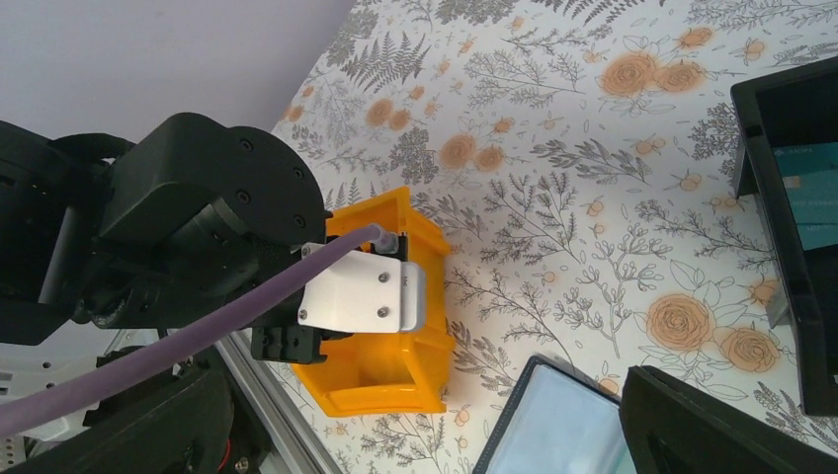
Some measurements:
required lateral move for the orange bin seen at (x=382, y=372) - Left.
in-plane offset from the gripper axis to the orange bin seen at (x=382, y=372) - Left: 1.7 inches / down: 8.3 inches.
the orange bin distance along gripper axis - 9.2 inches.
